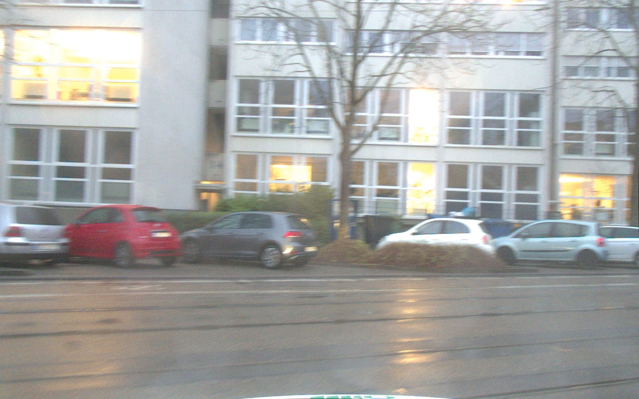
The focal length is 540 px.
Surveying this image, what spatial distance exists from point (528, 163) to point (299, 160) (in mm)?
12006

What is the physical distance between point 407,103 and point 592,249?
13553 millimetres

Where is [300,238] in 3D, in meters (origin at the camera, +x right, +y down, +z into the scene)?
(-0.65, 1.06, 13.99)

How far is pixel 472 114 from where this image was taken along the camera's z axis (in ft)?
93.4

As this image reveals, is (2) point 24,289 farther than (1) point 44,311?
Yes

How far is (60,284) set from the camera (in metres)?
10.1

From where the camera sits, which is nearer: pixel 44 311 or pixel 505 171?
pixel 44 311

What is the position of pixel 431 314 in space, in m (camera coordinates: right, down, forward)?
(1.58, 1.68, 8.01)

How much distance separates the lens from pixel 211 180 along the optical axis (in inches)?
1117

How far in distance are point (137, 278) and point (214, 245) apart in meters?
3.61

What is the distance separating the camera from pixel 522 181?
32.3 meters

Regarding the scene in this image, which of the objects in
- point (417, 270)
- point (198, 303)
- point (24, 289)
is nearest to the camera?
point (198, 303)

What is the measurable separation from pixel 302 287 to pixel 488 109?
25.5 meters

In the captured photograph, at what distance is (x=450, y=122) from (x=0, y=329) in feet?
84.4

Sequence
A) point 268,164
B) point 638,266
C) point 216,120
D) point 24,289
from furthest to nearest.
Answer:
1. point 216,120
2. point 268,164
3. point 638,266
4. point 24,289

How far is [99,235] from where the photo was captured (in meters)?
13.3

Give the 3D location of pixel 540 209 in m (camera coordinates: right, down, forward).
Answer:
(11.25, 0.65, 28.04)

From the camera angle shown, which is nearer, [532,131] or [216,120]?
[532,131]

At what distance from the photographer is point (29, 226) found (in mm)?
11884

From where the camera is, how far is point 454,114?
3294 centimetres

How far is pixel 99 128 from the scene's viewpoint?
20780 millimetres

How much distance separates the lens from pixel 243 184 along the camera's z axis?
1193 inches

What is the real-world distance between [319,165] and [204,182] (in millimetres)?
7455
